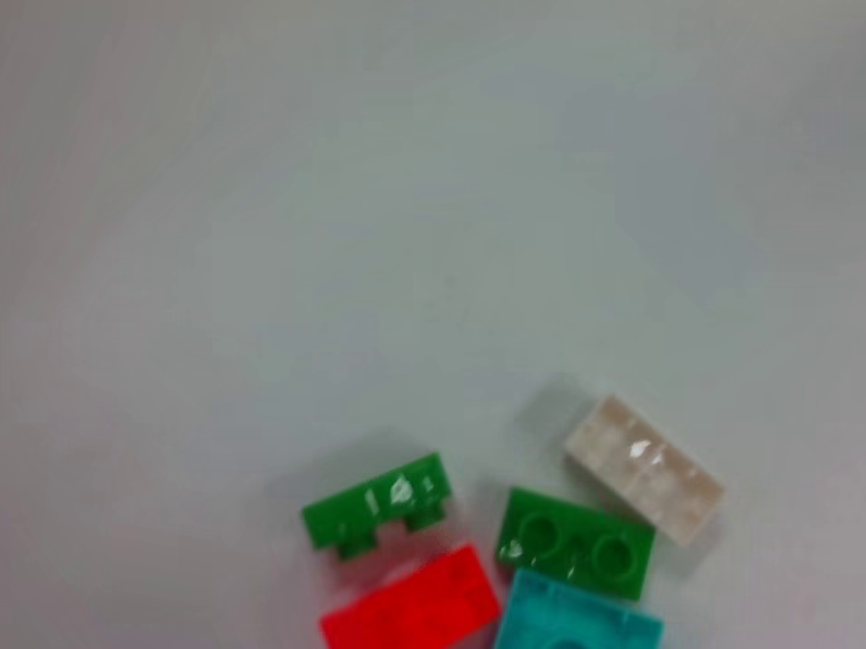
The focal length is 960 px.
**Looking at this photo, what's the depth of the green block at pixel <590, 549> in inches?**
7.9

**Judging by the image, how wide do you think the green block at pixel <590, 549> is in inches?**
0.6

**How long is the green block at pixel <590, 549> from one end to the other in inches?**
1.2

